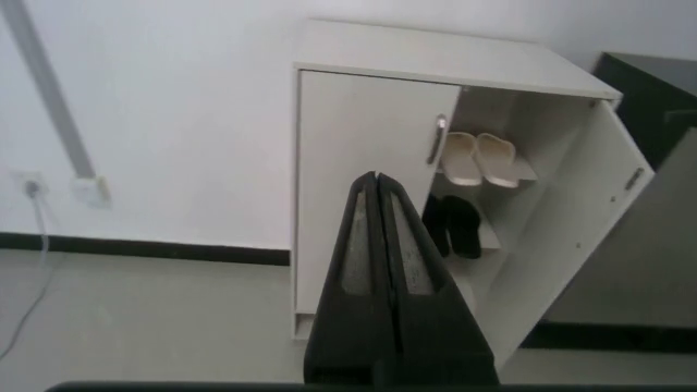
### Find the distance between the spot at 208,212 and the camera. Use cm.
Around 102.5 centimeters

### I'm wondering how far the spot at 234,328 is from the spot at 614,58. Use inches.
Around 43.7 inches

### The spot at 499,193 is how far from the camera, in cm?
Around 87.4 centimeters

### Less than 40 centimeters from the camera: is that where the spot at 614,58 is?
No

